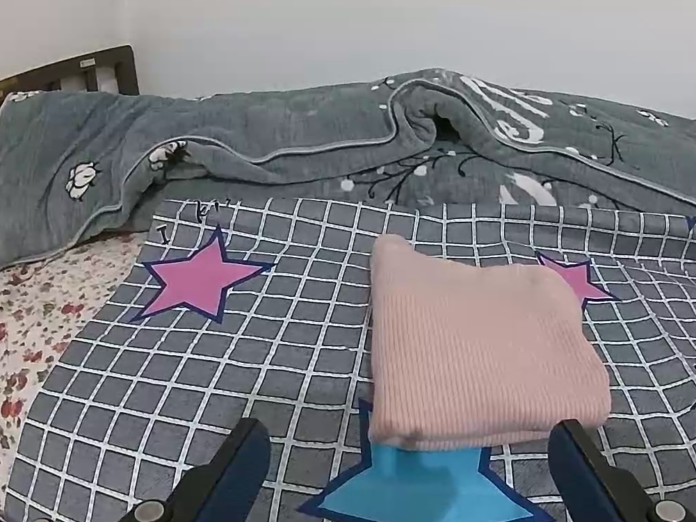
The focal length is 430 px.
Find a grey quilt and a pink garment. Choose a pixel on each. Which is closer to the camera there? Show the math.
Grey quilt: pixel (77, 165), depth ≈ 55.5 cm
Pink garment: pixel (483, 356), depth ≈ 32.9 cm
Comparison: 32.9 < 55.5
Answer: pink garment
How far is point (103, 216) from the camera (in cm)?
55.9
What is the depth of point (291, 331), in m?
0.427
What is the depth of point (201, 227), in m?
0.542
